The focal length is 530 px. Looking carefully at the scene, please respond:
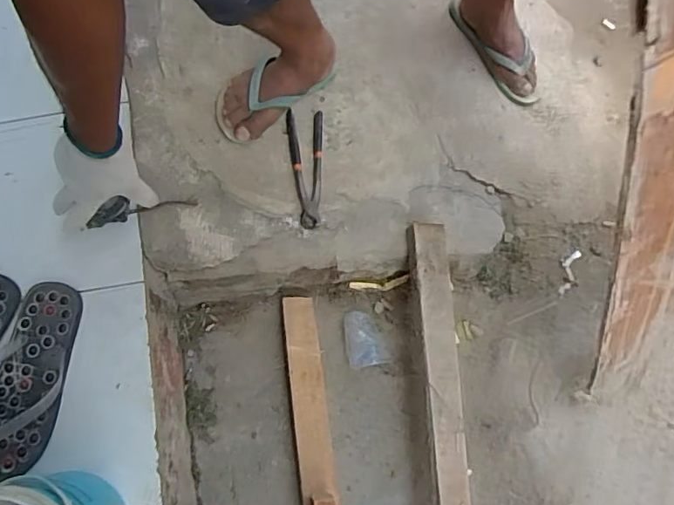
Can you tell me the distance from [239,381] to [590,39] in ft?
3.62

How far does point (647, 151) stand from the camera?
43.4 centimetres

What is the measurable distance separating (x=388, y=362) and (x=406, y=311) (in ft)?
0.34

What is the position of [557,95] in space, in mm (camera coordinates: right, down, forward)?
(467, -341, 1206)

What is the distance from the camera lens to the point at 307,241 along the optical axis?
88.7 cm

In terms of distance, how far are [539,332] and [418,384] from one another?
10.26 inches

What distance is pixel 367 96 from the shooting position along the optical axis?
104.1 centimetres

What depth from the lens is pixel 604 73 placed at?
125.9 cm

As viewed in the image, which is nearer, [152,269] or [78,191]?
[78,191]

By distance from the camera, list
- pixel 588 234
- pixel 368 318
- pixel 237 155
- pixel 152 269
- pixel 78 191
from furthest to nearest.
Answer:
pixel 588 234
pixel 368 318
pixel 237 155
pixel 152 269
pixel 78 191

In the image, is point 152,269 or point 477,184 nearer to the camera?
point 152,269

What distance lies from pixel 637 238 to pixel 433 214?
1.582 ft

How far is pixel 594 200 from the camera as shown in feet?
3.78

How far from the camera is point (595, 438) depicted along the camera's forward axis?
3.196 ft

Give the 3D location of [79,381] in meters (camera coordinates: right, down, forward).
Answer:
(-0.366, 0.183, 0.713)

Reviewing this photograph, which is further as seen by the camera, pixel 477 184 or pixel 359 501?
pixel 477 184

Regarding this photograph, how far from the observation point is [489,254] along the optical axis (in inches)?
40.91

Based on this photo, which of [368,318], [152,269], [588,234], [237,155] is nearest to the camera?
[152,269]

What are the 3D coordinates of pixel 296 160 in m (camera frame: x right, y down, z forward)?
(-0.075, -0.162, 0.916)

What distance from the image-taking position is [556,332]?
1.06 meters

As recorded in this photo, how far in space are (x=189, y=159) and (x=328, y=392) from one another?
18.50 inches

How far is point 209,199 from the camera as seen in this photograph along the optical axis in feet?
2.73

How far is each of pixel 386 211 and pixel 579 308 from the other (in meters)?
0.43
